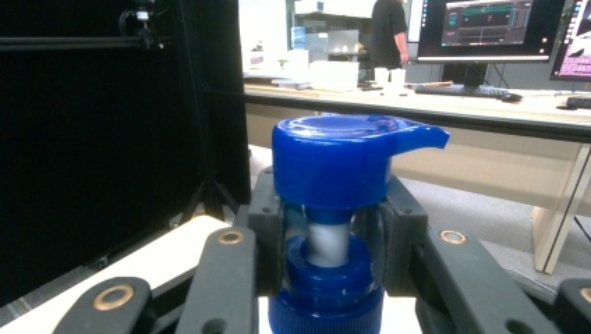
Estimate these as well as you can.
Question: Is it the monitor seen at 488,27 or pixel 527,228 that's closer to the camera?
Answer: The monitor seen at 488,27.

